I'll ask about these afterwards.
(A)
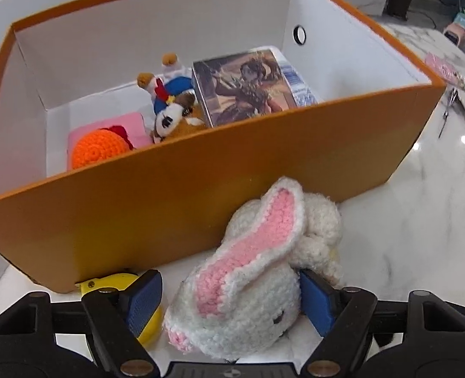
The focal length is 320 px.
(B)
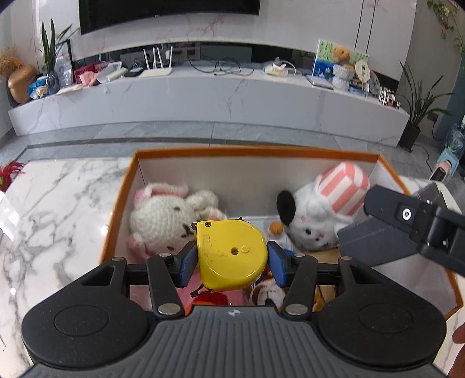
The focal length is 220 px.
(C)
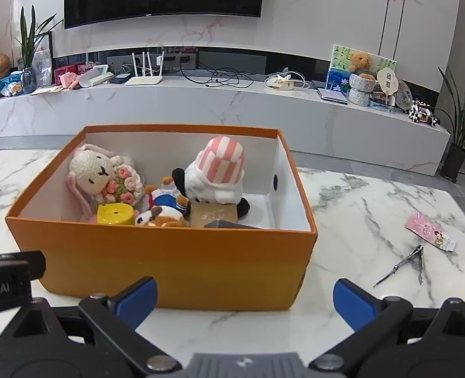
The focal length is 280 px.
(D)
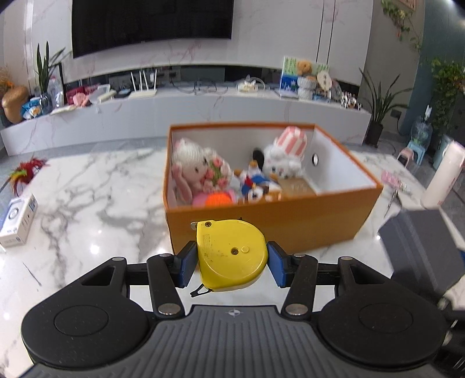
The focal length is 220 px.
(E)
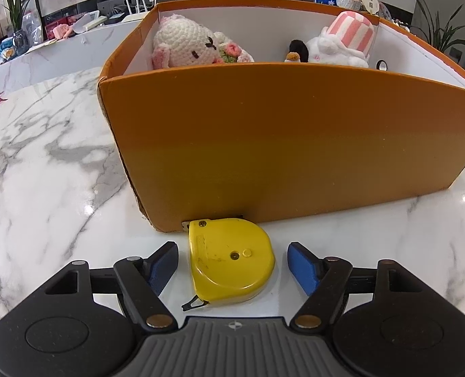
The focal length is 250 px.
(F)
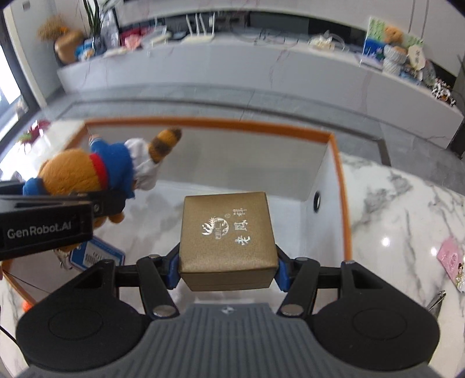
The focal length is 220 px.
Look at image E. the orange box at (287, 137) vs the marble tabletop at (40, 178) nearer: The orange box.
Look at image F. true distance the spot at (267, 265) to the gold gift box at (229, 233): 26 mm.
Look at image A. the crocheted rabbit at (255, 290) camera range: 118 mm.
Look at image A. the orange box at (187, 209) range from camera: 156 mm.
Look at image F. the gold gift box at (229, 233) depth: 113 mm.
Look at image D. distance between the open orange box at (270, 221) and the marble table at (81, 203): 339 mm.
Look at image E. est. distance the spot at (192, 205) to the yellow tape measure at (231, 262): 39 mm.
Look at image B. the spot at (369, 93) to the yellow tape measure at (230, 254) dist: 1557 mm.
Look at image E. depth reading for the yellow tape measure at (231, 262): 124 mm.
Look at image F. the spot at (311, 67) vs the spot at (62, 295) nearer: The spot at (62, 295).
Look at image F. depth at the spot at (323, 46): 895 mm.
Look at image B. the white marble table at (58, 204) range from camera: 272 mm.
